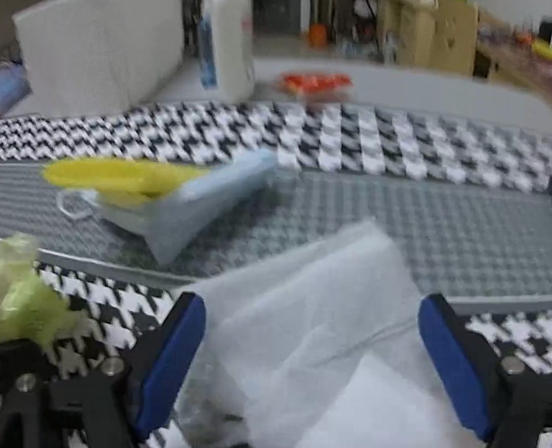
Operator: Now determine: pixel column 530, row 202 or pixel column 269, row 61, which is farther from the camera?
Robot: Farther: pixel column 269, row 61
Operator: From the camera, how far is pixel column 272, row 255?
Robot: I'd say 19.7 cm.
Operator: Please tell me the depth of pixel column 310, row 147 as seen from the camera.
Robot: 28.0 cm, roughly.
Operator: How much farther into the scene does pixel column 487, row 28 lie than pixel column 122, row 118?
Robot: Estimated 47.6 cm.
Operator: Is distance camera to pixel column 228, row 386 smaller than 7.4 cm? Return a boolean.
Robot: false
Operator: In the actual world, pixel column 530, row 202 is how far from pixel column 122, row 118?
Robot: Around 42.3 cm, point to point.
